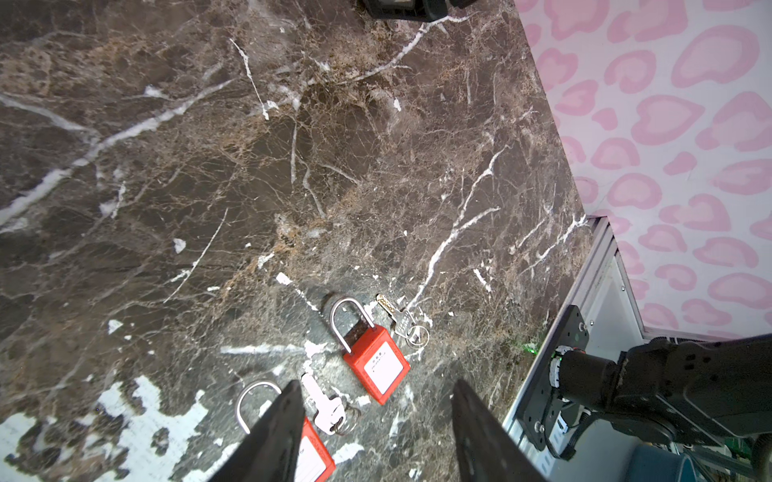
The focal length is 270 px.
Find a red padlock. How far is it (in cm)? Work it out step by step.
Pixel: (376, 360)
Endpoints: (346, 362), (387, 331)
Span in the image = √((387 − 346)² + (362 − 331)²) = 51 px
True span ≈ 4.0 cm
Depth = focal length × true span / span in the image = 270 × 4.0 / 51 = 21.2 cm
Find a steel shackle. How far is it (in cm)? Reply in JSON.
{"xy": [347, 298], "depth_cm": 21.9}
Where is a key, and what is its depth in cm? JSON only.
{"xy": [331, 414], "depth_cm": 21.7}
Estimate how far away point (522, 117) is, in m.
0.390
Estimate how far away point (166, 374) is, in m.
0.165
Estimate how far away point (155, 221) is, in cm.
16.6
